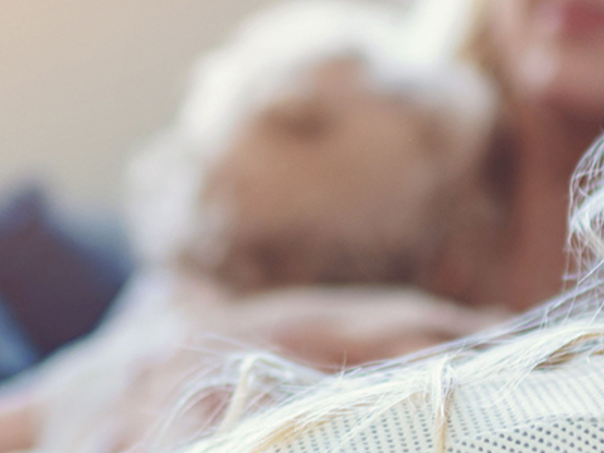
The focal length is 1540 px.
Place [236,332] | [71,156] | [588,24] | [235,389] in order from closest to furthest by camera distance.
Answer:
[235,389], [236,332], [588,24], [71,156]

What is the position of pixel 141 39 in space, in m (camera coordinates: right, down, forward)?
(-0.21, -0.24, 1.98)

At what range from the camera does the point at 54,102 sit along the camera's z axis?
1.97 m

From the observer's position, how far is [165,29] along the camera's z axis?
199 centimetres

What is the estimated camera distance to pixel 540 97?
52.7 inches

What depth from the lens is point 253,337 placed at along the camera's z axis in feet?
3.52

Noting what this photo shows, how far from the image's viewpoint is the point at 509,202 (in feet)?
4.51

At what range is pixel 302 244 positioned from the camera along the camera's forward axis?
121cm

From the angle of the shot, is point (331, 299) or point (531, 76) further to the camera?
point (531, 76)

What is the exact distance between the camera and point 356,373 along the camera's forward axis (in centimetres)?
79

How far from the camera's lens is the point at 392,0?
80.3 inches

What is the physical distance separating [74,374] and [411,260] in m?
0.29

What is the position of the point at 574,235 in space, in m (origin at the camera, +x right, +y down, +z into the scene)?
(0.16, 0.01, 0.92)

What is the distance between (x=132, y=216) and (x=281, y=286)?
35 centimetres

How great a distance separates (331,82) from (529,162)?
24 cm

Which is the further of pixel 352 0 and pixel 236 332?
pixel 352 0

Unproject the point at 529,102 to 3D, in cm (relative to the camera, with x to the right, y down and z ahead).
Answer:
(20, -11, 137)

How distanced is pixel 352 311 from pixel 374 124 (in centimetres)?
20

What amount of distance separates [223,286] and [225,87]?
20 centimetres

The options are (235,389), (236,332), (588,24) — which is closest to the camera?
(235,389)

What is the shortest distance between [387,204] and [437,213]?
0.06m

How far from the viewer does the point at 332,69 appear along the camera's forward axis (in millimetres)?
1251

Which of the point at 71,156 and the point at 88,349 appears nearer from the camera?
the point at 88,349
